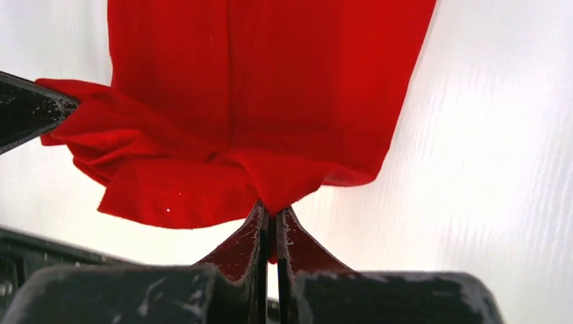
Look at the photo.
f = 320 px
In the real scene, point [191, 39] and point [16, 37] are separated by 0.199 m, point to point.
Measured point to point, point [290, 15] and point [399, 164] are 0.130 m apart.
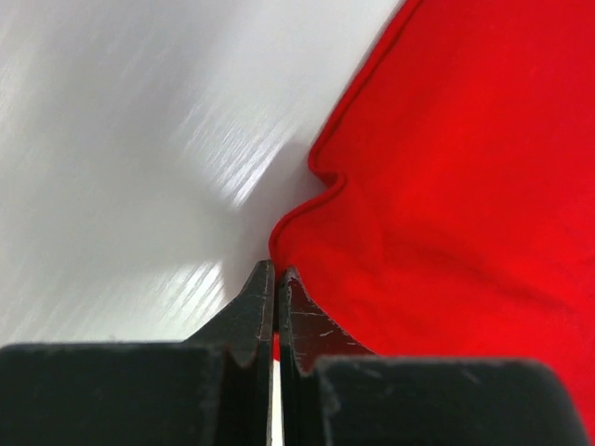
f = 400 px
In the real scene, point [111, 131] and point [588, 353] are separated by 0.242 m, point to point.
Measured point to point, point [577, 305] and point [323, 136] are 0.152 m apart.
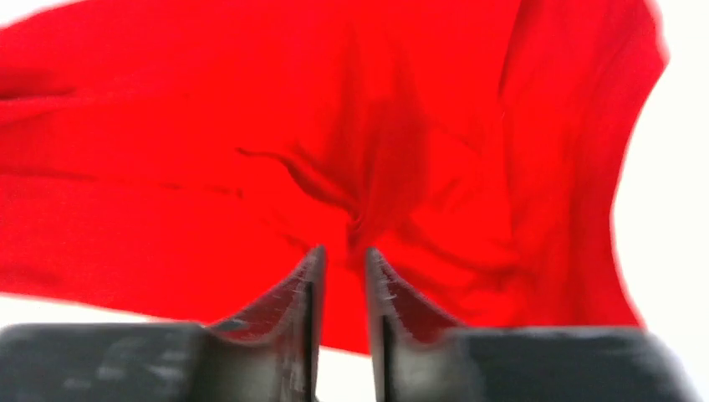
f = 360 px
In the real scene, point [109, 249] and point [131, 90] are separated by 0.134 m, point to point.
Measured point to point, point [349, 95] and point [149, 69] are 0.159 m apart.
